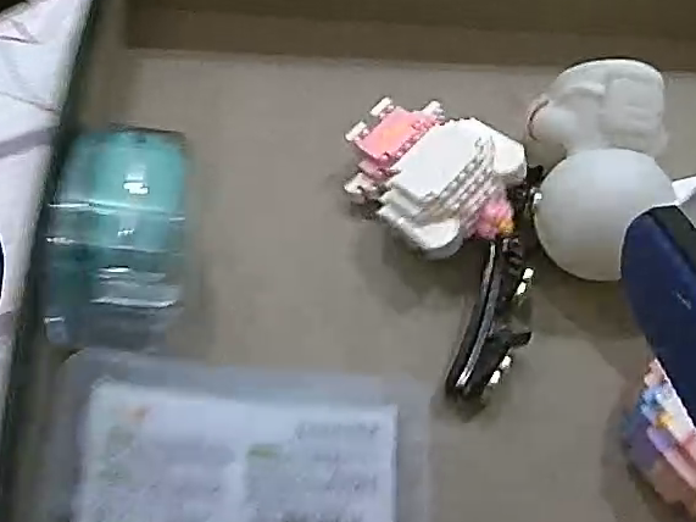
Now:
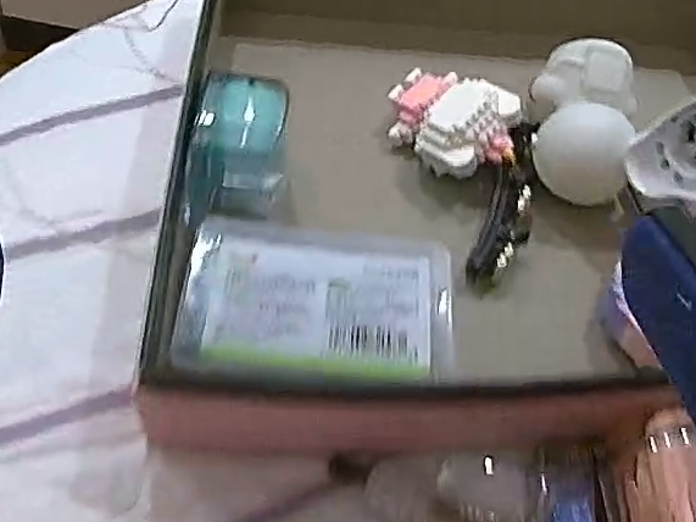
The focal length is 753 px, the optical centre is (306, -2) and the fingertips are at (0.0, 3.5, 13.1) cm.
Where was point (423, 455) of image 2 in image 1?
out of view
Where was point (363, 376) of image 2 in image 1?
out of view
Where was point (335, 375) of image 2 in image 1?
out of view
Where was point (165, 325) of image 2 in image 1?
[18, 512]
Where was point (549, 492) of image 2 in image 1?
out of view
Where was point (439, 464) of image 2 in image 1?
out of view
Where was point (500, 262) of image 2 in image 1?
[492, 379]
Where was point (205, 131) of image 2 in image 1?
[71, 220]
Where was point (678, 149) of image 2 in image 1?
out of view
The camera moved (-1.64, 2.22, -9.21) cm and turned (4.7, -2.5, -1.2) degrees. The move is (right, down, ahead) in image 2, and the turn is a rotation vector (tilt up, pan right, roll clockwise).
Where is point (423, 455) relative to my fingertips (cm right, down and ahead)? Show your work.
In image 1: out of view, so can't triangulate
Estimated depth ≈ 21.1 cm
Right of the camera ≈ 3.8 cm
Down from the camera ≈ 14.9 cm
From the fingertips = (right, down, depth) − fingertips = (3.8, 14.9, 21.1) − (0.0, 3.5, 13.1) = (3.8, 11.4, 8.0) cm
Would closing now pinch that exact spot? no
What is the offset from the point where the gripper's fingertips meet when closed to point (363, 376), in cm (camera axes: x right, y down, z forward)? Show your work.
In image 1: out of view, so can't triangulate
Estimated depth ≈ 20.8 cm
Right of the camera ≈ 1.8 cm
Down from the camera ≈ 11.5 cm
From the fingertips = (right, down, depth) − fingertips = (1.8, 11.5, 20.8) − (0.0, 3.5, 13.1) = (1.8, 8.0, 7.7) cm
Would closing now pinch that exact spot? no
